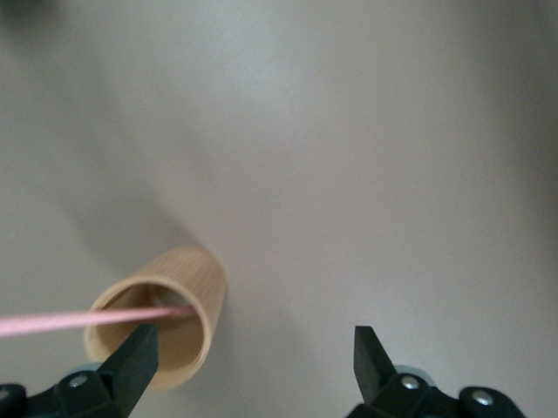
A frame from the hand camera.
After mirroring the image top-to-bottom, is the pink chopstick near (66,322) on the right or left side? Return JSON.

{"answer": "left"}

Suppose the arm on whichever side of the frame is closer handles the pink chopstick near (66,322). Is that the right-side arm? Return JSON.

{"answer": "no"}

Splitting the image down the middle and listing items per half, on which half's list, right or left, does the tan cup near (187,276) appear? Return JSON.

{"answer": "left"}

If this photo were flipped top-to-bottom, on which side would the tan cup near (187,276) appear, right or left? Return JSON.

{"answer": "left"}

